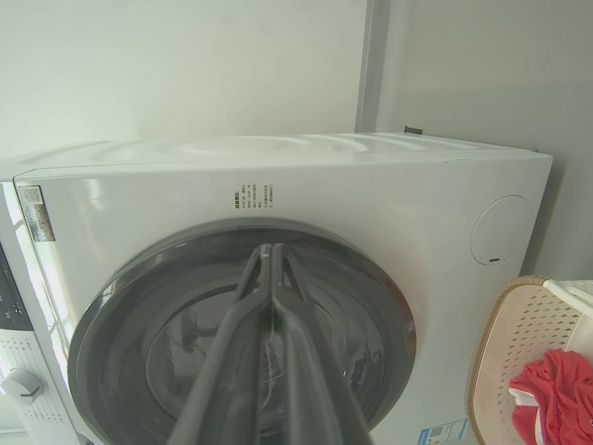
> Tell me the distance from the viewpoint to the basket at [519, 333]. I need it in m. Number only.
0.42
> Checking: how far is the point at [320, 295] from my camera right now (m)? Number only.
0.43
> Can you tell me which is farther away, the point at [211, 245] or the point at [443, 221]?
point at [443, 221]
